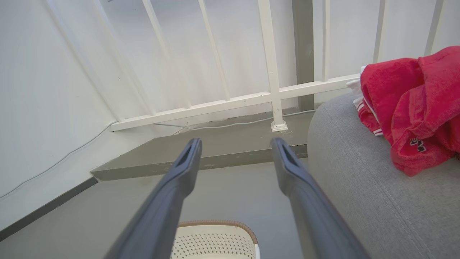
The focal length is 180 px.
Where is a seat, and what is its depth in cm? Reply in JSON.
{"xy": [377, 194], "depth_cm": 24.2}
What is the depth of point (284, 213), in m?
0.567
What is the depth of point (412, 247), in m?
0.183
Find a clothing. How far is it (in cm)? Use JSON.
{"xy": [413, 108], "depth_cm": 19.5}
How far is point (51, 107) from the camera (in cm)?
76.5
